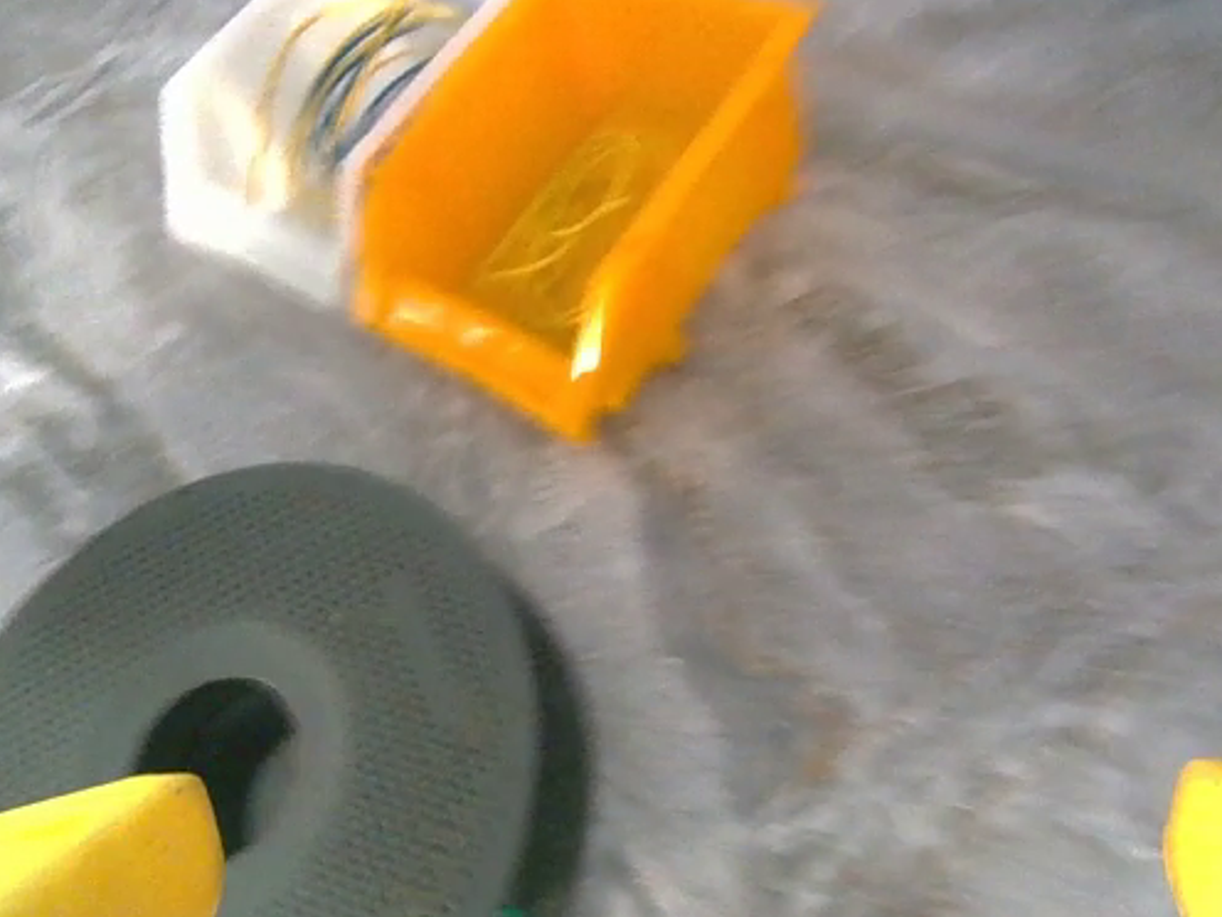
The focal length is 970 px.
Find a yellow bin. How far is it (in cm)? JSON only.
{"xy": [562, 193], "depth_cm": 42.8}
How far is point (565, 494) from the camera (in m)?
0.38
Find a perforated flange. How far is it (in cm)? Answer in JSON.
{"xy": [289, 634], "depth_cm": 29.5}
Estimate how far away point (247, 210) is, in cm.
41.5
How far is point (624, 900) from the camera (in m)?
0.30
